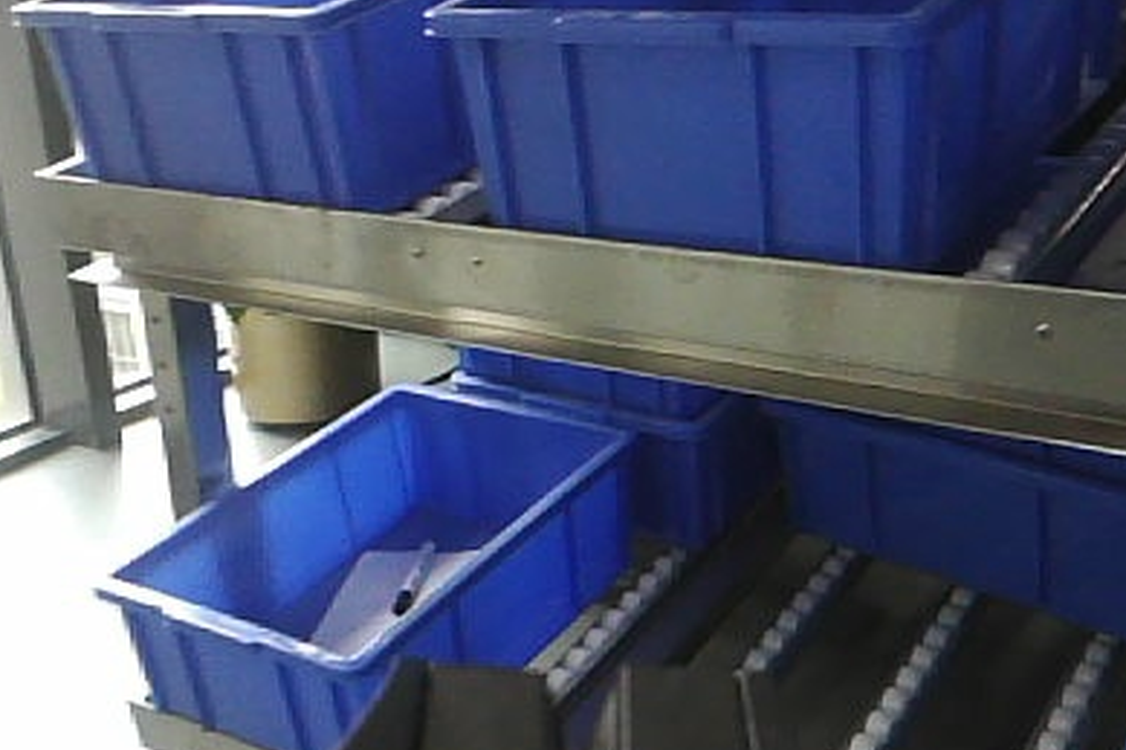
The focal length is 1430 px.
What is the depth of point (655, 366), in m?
0.984
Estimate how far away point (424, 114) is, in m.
1.113
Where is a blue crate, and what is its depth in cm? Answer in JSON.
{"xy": [270, 638], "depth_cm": 144.3}
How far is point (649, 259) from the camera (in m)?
0.943
